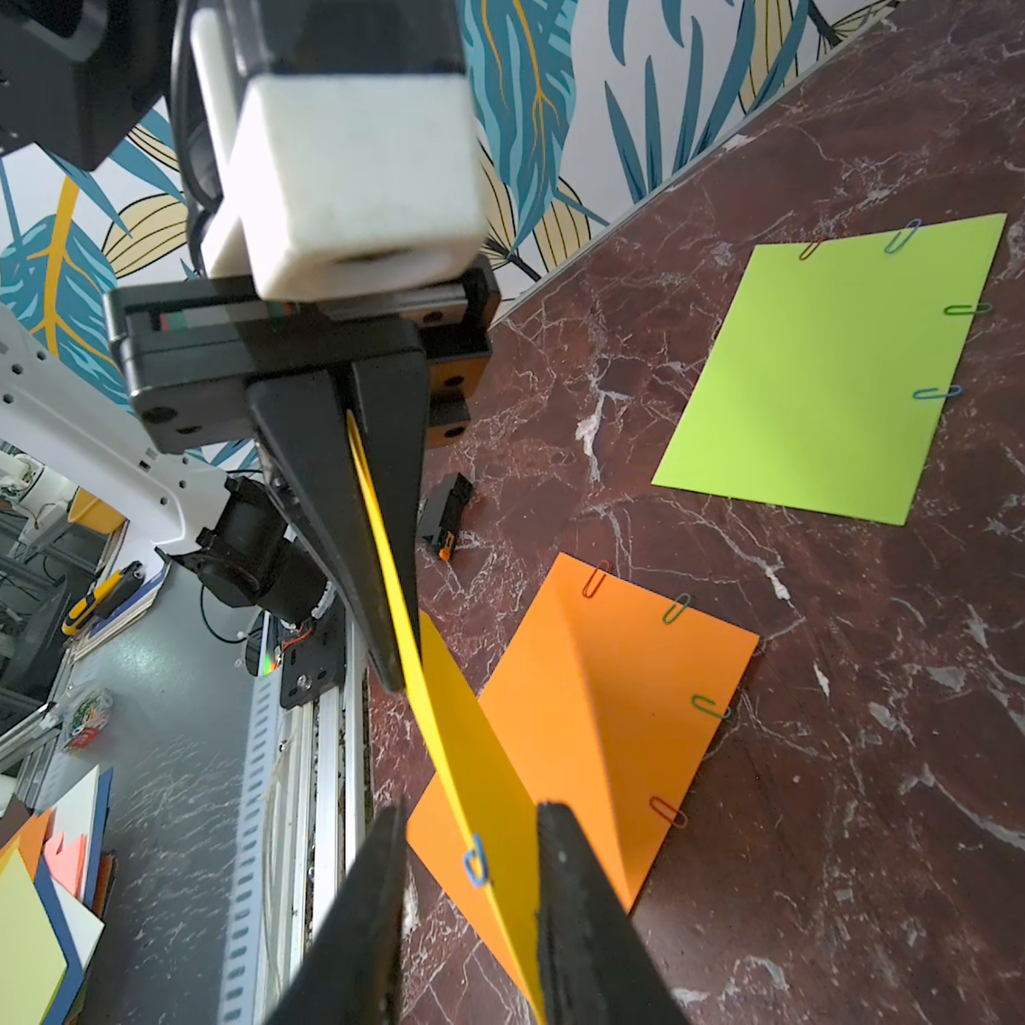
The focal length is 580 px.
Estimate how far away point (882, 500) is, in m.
0.315
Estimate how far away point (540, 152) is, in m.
0.630
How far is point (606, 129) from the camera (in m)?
0.626
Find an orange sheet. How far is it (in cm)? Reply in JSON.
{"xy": [604, 731], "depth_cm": 34.0}
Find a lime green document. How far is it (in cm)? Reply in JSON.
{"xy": [803, 429], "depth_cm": 36.3}
